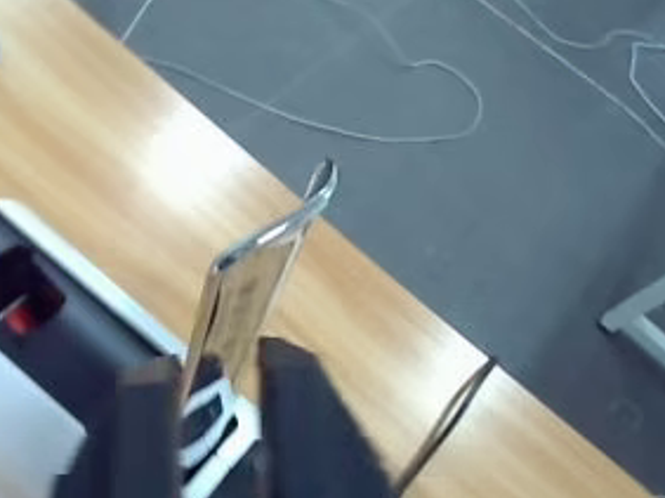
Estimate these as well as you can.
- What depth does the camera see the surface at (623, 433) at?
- 173 centimetres.
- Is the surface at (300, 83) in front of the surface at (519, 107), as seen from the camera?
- Yes.
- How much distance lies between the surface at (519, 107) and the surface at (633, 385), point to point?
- 89 centimetres.
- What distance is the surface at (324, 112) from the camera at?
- 193 centimetres.
